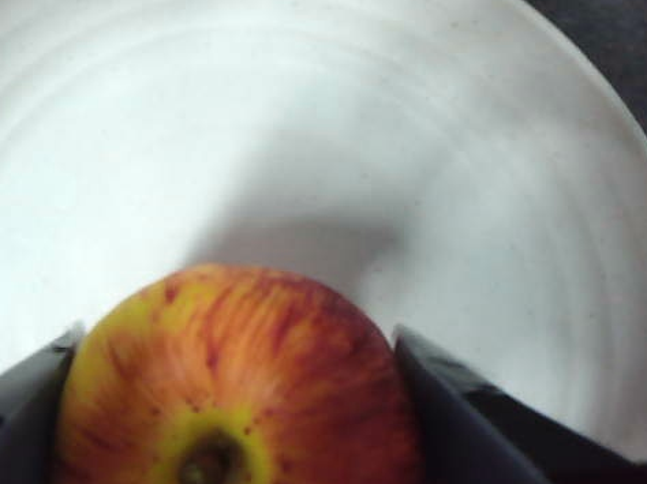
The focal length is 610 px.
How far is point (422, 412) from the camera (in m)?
0.11
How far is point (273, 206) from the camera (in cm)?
15.7
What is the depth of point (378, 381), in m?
0.10
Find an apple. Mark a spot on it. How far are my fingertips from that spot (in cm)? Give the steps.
Where the fingertips would meet: at (239, 344), depth ≈ 13.4 cm
Apple: at (231, 385), depth ≈ 9.1 cm
Forward = object depth − fingertip depth = 9.1 − 13.4 = -4.3 cm
Right of the fingertips ≈ -0.1 cm
Down from the fingertips ≈ -0.2 cm
Straight-line distance = √(forward² + right² + down²) = √((-4.3)² + (-0.1)² + (-0.2)²) = 4.3 cm
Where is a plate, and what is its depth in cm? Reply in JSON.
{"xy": [294, 90], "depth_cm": 14.6}
